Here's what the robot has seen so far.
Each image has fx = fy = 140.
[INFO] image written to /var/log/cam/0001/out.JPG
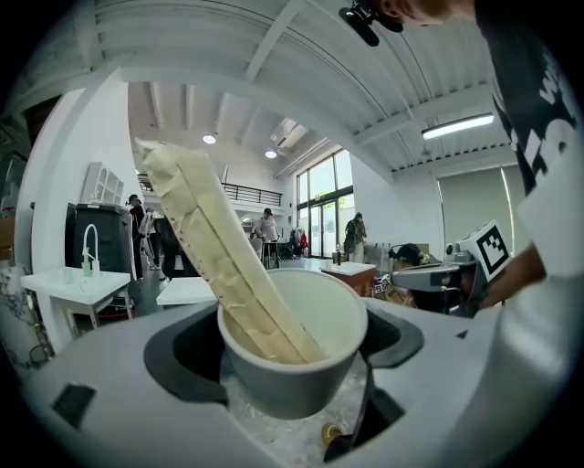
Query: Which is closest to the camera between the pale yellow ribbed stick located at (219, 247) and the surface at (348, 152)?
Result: The pale yellow ribbed stick located at (219, 247) is closer to the camera.
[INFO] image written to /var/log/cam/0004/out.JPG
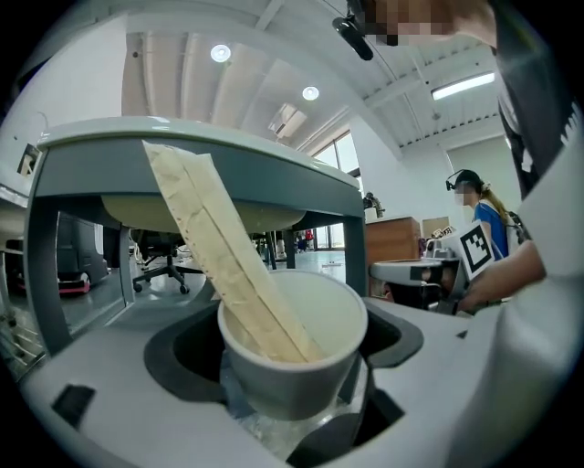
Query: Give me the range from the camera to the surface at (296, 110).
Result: Looks like 4.00 metres.
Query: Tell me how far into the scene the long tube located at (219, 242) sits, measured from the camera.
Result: 0.07 metres or so.
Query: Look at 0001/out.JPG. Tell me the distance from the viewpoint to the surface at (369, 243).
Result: 3.26 metres from the camera.
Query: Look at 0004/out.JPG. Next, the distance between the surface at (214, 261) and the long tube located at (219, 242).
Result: Best guess: 0.01 metres.
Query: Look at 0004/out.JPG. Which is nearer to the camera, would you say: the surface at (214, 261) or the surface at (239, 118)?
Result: the surface at (214, 261)
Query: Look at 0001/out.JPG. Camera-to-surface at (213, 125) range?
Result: That's 4.68 metres.
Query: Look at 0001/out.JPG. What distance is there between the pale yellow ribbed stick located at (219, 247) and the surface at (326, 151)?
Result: It comes to 6.12 metres.
